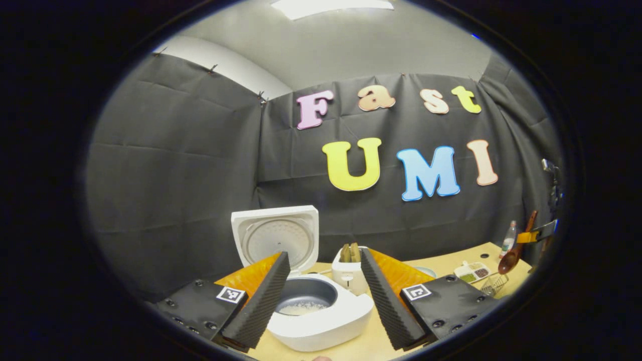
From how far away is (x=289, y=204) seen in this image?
40.58 inches

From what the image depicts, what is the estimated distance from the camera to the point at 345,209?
89.8 centimetres

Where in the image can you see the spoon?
(516,250)

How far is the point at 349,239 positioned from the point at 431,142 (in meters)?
0.792

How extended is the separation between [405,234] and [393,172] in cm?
39.0

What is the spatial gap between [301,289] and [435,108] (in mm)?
1260

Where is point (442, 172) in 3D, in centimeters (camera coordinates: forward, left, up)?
(68.2, -64.4, 6.3)

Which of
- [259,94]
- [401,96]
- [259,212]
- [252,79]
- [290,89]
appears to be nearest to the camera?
[259,212]

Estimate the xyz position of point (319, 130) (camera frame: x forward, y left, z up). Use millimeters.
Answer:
(1029, 16, 403)

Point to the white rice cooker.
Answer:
(321, 321)

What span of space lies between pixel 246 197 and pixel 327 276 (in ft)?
2.535

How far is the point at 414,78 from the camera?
77.0 centimetres

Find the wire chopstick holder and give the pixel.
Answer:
[494,285]

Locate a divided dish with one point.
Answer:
(471, 272)

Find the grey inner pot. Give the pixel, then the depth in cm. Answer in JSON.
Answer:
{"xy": [306, 298], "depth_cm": 41.6}

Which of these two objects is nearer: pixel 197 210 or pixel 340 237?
pixel 197 210

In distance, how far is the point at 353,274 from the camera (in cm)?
47.3

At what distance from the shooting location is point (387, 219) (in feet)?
2.613

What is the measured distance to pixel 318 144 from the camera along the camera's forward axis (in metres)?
1.010

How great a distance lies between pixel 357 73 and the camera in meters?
2.297

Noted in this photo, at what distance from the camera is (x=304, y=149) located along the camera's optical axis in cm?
104.5

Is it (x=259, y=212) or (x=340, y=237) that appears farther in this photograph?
(x=340, y=237)
